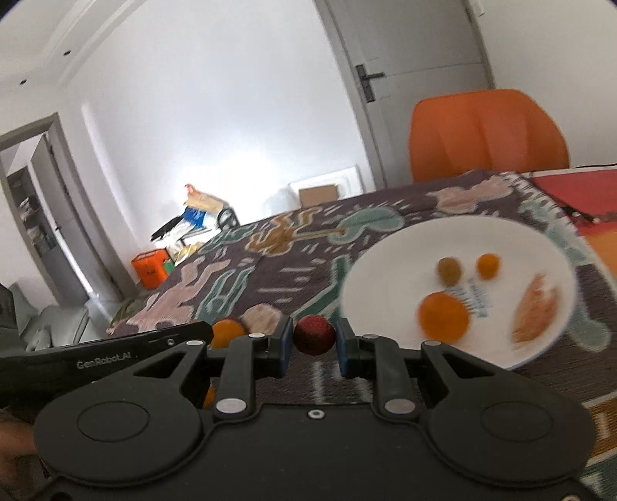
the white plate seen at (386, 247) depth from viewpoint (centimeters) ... 30
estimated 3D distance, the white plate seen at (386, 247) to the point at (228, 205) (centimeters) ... 186
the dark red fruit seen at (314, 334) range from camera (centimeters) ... 12
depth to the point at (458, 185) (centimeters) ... 46
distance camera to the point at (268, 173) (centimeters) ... 185
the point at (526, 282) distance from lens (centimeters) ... 21
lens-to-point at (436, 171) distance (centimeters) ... 67
